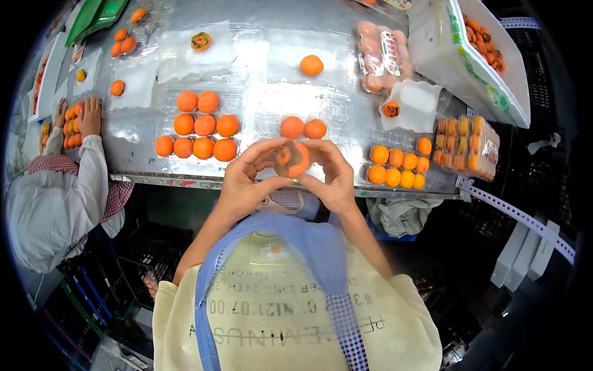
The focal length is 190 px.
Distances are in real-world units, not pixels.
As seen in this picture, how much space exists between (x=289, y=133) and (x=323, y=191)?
19.9cm

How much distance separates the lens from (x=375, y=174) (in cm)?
44.9

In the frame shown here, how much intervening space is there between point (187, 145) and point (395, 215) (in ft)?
3.37

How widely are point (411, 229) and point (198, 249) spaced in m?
1.30

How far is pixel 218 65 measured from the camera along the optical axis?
0.35m

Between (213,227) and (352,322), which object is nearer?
(352,322)

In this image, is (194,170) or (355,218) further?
(194,170)

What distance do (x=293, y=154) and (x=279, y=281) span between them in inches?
5.97

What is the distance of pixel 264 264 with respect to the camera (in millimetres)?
217

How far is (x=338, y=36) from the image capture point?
0.36 metres

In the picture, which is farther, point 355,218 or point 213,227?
point 355,218

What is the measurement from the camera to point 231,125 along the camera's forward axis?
0.38 metres

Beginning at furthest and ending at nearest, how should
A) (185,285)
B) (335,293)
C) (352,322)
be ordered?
(185,285)
(335,293)
(352,322)

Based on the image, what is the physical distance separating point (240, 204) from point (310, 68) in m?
0.32

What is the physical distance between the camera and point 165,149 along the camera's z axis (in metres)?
0.37

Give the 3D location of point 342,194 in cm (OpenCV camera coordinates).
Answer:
(6.9, 1.6, 26.6)

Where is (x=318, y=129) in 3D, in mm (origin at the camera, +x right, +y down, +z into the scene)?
(56, -120, 406)

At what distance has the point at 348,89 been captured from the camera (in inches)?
16.47

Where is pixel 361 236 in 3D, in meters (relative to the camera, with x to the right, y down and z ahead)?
(0.118, 0.092, 0.308)

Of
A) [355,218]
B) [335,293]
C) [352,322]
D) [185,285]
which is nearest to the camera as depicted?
[352,322]

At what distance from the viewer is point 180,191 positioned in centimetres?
103.5

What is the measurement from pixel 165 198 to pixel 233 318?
1.23 metres

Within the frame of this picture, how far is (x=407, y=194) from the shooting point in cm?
49.9
